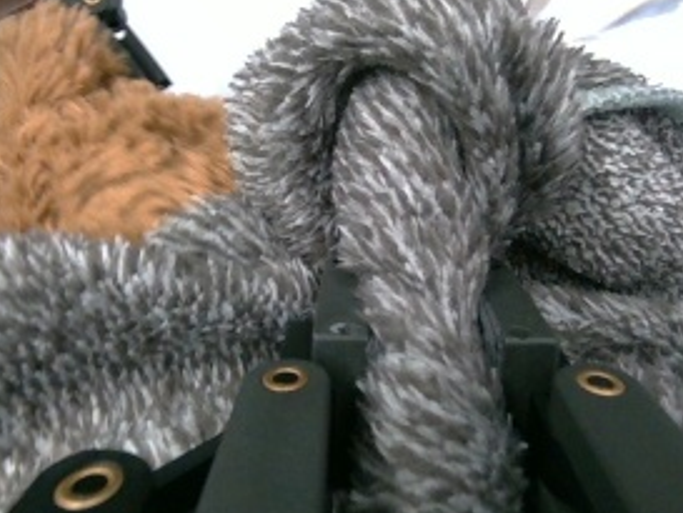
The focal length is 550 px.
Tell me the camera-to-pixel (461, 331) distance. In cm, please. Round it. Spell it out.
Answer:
Eight centimetres.
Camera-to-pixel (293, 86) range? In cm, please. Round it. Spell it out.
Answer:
Nine centimetres.
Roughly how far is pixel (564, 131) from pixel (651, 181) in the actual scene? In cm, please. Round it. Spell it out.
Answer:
Two centimetres.
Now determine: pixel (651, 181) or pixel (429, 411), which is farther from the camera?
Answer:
Pixel (651, 181).
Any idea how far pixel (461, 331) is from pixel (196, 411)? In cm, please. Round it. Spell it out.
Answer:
Four centimetres.
